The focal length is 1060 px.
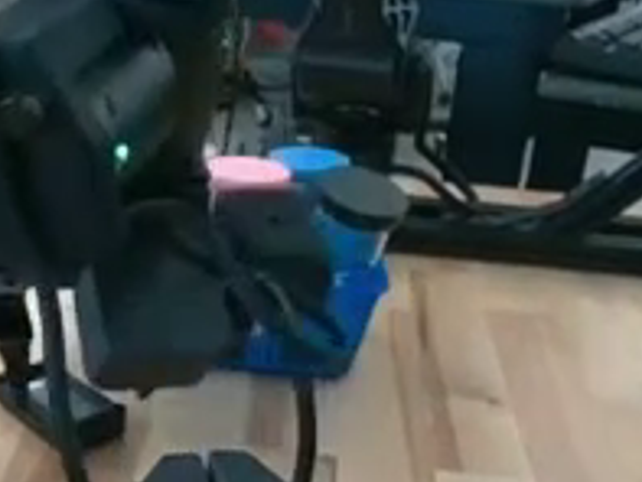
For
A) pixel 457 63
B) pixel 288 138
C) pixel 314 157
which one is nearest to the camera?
pixel 314 157

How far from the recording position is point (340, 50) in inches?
26.91

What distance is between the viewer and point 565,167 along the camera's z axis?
1063mm

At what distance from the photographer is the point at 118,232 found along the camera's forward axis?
0.978 feet

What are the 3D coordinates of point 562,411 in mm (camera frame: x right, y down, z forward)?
(117, 86, 557)

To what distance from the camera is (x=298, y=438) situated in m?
0.499

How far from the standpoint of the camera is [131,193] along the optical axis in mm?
364

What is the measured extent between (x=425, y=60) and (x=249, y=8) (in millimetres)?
387

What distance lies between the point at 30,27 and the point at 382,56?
1.412ft

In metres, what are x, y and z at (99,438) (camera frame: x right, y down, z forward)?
(-0.101, 0.090, 0.469)

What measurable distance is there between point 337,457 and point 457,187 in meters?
0.393

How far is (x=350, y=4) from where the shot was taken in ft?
2.168

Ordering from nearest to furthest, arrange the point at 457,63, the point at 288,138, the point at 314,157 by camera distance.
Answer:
the point at 314,157 < the point at 288,138 < the point at 457,63

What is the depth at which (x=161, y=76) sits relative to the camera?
0.312 m

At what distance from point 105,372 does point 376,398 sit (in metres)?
0.231

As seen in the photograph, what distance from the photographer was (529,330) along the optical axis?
0.649m

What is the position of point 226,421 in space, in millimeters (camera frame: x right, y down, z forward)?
(-47, 87, 506)

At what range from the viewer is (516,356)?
61.3cm

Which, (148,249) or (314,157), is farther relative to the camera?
(314,157)

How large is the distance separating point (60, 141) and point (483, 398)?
338 mm

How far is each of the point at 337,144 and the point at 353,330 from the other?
0.210 metres

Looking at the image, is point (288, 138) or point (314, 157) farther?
point (288, 138)
